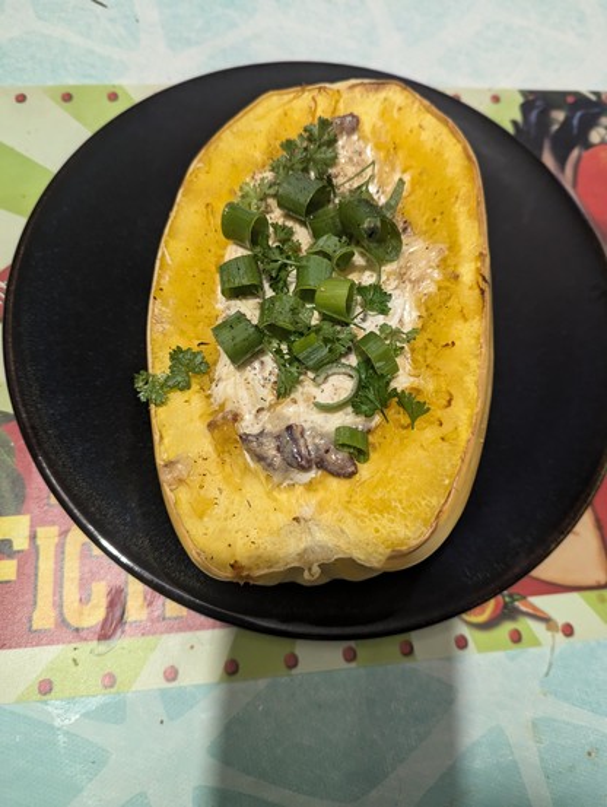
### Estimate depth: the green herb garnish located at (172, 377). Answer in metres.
0.400 metres, roughly.

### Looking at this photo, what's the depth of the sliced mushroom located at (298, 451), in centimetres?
Maybe 39.2 centimetres.

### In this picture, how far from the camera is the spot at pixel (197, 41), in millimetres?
Roughly 558 millimetres from the viewpoint.

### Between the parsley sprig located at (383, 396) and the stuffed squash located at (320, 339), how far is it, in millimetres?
Roughly 36 millimetres.

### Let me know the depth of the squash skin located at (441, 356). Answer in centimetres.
It's 41.0 centimetres away.

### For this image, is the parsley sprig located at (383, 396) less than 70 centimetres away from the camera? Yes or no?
yes

